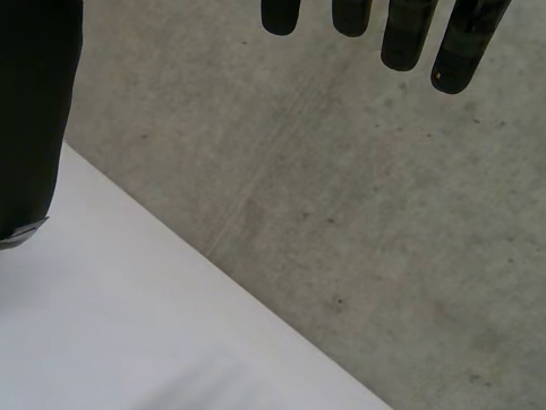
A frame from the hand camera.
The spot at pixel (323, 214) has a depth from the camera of 66.3 centimetres.
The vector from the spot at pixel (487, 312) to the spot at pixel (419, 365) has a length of 11.8 centimetres.
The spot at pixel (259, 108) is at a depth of 69.1 centimetres.
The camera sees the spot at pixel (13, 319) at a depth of 36.6 centimetres.
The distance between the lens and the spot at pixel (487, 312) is 59.5 centimetres.
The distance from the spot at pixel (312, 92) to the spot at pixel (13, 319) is 48.3 centimetres.
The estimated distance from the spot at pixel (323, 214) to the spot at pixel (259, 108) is 19.2 centimetres.
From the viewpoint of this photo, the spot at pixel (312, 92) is 66.4 centimetres away.
